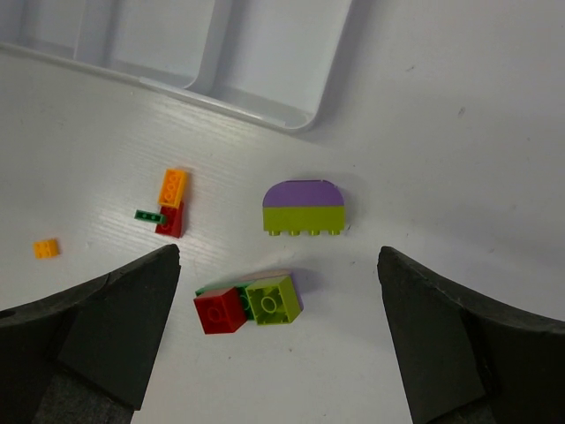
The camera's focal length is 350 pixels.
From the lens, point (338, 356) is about 31 centimeters away.
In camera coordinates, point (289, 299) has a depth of 26 centimeters.
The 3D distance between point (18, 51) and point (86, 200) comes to 15 centimeters.
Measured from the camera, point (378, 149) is 29 centimeters away.
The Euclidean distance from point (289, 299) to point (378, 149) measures 14 centimeters.
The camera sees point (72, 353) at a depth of 8 centimeters.
